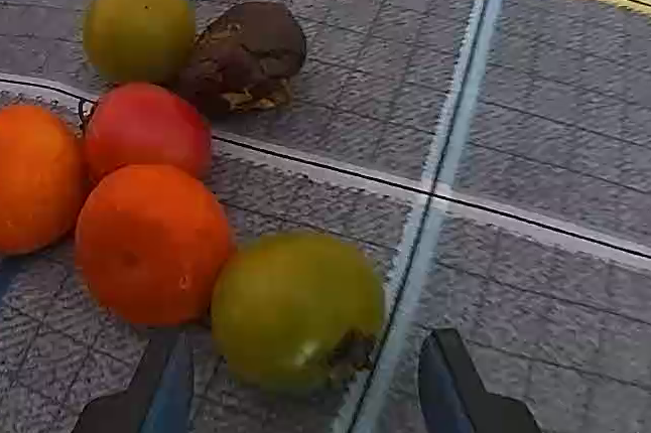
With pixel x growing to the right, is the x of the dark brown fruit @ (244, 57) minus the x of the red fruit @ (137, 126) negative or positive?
positive
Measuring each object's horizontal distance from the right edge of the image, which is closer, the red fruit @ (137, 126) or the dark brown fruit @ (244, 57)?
the dark brown fruit
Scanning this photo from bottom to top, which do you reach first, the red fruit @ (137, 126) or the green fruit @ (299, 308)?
the green fruit
